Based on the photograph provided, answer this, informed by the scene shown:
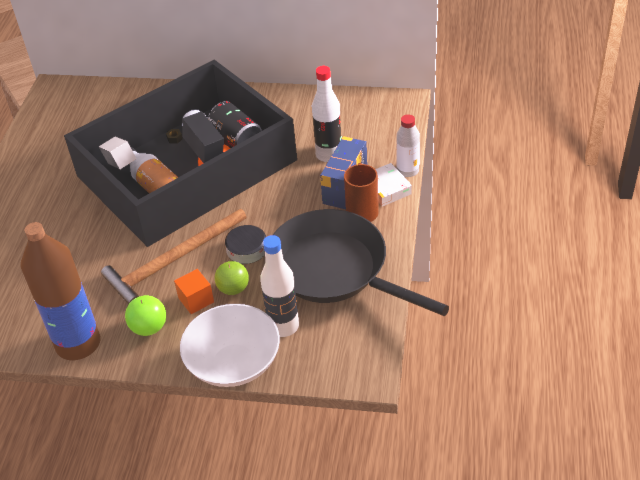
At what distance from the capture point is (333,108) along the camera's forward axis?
2.09m

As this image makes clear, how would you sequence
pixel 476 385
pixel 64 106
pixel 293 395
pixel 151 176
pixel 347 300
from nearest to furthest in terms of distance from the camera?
pixel 293 395, pixel 347 300, pixel 151 176, pixel 64 106, pixel 476 385

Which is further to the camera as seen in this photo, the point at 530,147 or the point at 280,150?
the point at 530,147

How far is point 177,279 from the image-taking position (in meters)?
1.90

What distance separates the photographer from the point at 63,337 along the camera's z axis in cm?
179.5

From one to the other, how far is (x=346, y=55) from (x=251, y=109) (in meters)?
0.27

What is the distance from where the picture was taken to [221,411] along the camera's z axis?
2.58 metres

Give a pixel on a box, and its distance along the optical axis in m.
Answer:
(391,185), 2.085 m

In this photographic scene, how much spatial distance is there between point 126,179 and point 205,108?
0.28 meters

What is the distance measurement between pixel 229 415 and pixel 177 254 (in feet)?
2.39

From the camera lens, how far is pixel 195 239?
79.24 inches

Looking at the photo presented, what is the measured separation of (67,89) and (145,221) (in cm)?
62.2

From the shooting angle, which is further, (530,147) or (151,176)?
(530,147)

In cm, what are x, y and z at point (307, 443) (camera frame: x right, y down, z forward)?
(-3.2, 52.1, 250.1)

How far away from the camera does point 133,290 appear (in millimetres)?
1929

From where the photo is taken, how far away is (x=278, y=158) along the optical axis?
2.15 meters

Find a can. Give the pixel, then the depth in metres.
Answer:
(232, 123), 2.116 metres

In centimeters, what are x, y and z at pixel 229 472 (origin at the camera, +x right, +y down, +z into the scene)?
(-22.8, 58.5, 245.7)

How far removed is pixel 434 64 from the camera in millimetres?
2297
